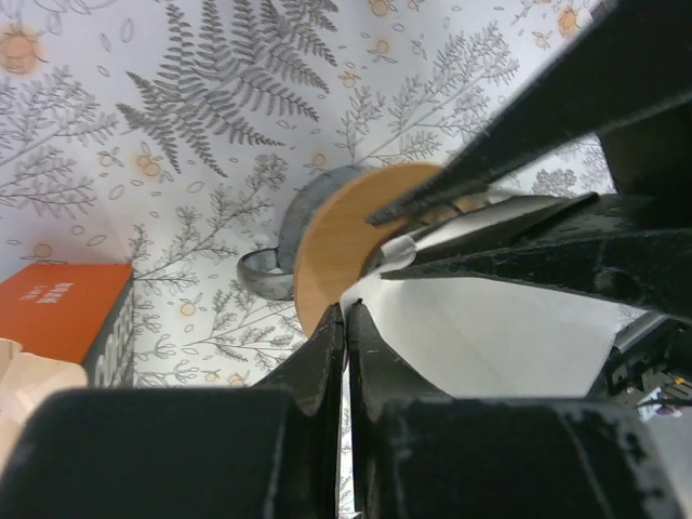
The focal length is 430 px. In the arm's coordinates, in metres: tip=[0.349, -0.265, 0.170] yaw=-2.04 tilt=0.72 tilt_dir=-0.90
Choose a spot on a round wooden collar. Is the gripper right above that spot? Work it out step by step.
Round wooden collar: at (337, 243)
Spot straight below the gripper: (304, 275)
Error right in the picture ≈ 0.016 m
Error up in the picture ≈ 0.016 m
Picture right, in the arm's axes = (cos(yaw), sin(yaw)) = (cos(-2.04), sin(-2.04)) = (-0.452, -0.892)
Picture up, in the arm's axes = (-sin(yaw), cos(yaw)) = (0.892, -0.452)
Move = error right · picture right + error up · picture up = 0.016 · (-0.452, -0.892) + 0.016 · (0.892, -0.452) = (0.007, -0.022) m
Target = tip + move = (0.349, -0.265) + (0.007, -0.022) = (0.356, -0.287) m
Distance to move = √(0.007² + (-0.022)²) = 0.023 m
Lined up (within 0.02 m)? 0.023 ≥ 0.02, so no
